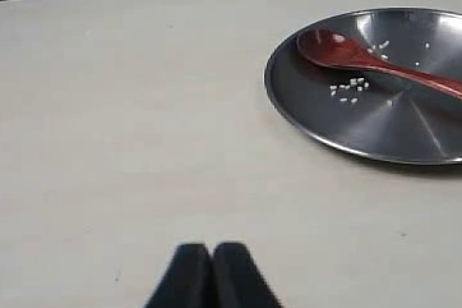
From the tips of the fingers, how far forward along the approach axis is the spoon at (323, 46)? Approximately 0.389 m
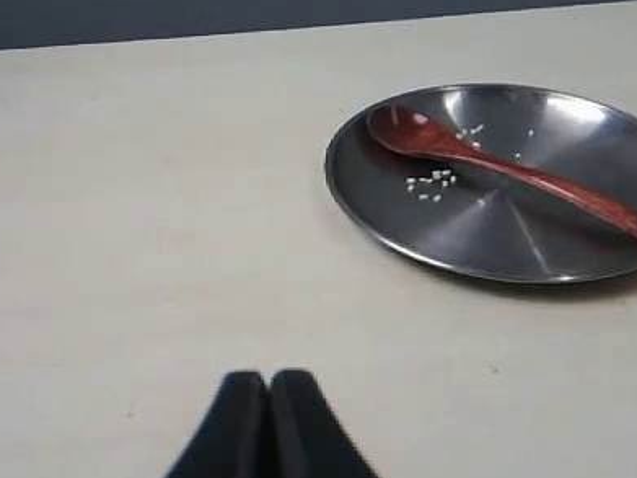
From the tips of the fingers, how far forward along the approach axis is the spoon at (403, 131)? Approximately 0.387 m
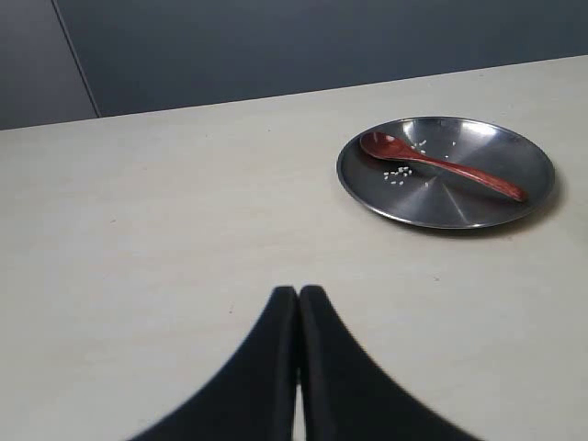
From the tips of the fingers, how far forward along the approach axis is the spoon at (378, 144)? Approximately 0.389 m
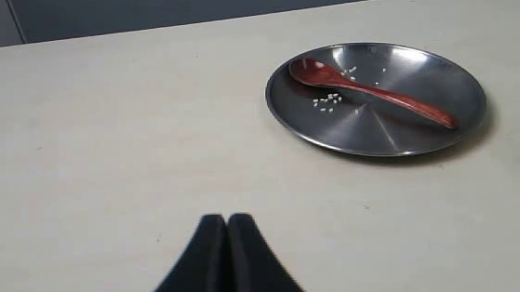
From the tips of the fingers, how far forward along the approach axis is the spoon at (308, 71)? Approximately 0.389 m
